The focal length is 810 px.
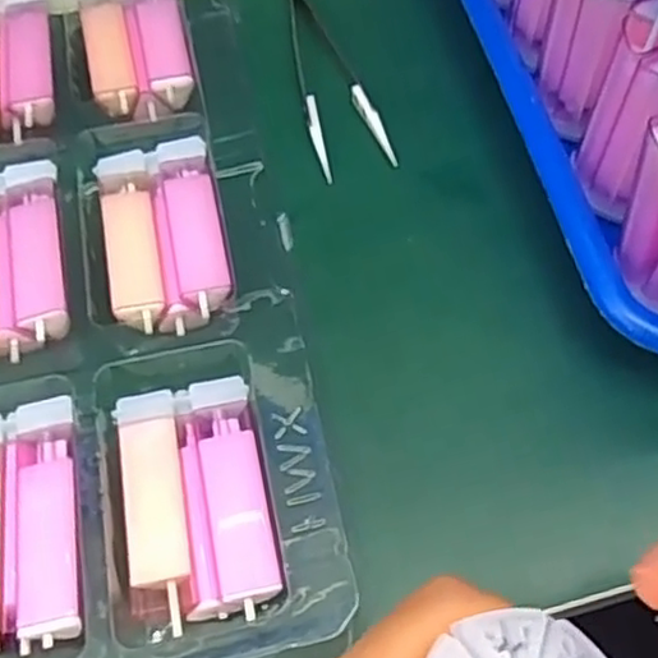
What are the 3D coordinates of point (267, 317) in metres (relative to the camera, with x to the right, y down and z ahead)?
(-0.019, -0.003, 0.259)

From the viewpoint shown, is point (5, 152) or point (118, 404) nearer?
point (118, 404)

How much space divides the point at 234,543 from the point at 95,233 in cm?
12.3

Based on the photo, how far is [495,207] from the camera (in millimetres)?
300

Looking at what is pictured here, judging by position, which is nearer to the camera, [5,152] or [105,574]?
[105,574]

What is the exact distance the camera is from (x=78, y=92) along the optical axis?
1.046 feet

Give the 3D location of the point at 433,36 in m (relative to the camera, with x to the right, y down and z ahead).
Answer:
(0.045, -0.125, 0.353)

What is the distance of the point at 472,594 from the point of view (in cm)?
16.8

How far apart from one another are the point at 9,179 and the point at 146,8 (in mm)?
98

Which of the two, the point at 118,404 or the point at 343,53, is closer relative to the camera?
the point at 118,404

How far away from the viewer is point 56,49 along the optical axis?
0.33 metres

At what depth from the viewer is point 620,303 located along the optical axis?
24.9 centimetres

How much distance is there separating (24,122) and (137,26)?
61 mm

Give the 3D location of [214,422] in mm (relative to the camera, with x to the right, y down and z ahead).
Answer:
(-35, 28, 249)

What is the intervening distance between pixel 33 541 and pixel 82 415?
0.04 metres

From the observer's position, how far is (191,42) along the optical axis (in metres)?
0.33

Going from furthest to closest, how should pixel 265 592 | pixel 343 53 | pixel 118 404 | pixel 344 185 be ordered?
pixel 343 53
pixel 344 185
pixel 118 404
pixel 265 592

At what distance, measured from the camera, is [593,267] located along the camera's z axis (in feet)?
0.84

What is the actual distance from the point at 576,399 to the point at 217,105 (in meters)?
0.18

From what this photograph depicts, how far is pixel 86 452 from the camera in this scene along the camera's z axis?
24.2 cm

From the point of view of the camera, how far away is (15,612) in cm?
22.1

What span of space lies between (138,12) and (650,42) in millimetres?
206

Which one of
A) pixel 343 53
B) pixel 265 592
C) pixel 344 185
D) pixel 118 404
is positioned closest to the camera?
pixel 265 592
